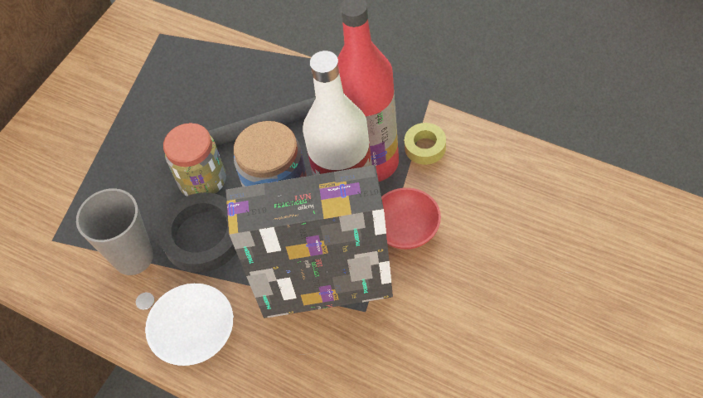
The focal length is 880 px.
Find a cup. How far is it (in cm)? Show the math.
Location: (110, 222)
Edge pixels: (89, 197), (151, 259)
Apparent size = sqrt((151 - 89)^2 + (259 - 197)^2) = 88 px
Real size ≈ 11.7 cm
Distance from the camera = focal length * real size / apparent size = 880 * 11.7 / 88 = 117.0 cm
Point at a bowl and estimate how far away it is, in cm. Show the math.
Location: (409, 217)
Edge pixels: (408, 188), (416, 247)
Apparent size = sqrt((416 - 408)^2 + (247 - 188)^2) = 60 px
Real size ≈ 8.2 cm
Distance from the camera = focal length * real size / apparent size = 880 * 8.2 / 60 = 120.3 cm
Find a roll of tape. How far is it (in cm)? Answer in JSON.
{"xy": [179, 217], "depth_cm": 118.8}
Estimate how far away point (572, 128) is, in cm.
226.0
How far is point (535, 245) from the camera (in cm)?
113.6
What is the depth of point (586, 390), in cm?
103.0
